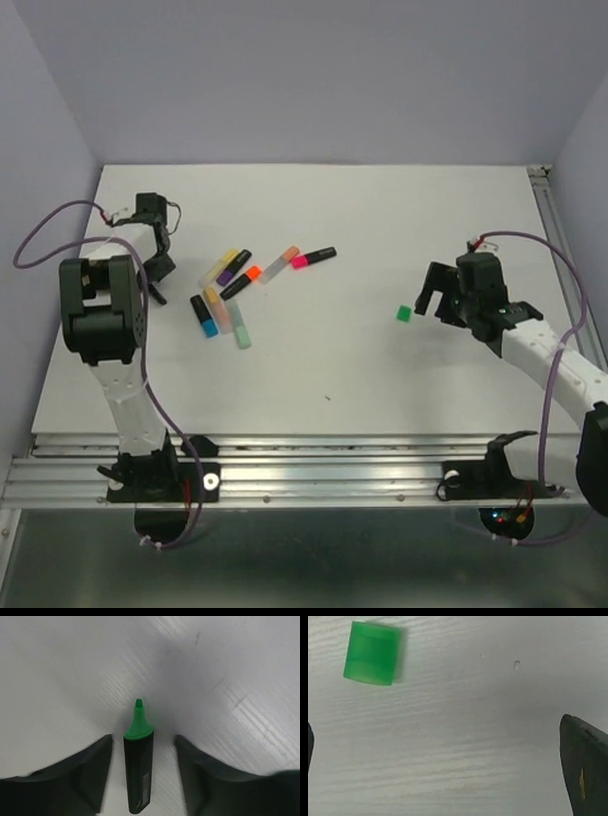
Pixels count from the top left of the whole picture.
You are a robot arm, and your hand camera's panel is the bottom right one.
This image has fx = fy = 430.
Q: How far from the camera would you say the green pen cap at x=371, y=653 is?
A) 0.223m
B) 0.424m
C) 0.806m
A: A
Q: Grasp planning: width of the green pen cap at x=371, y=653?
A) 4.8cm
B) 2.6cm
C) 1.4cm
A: B
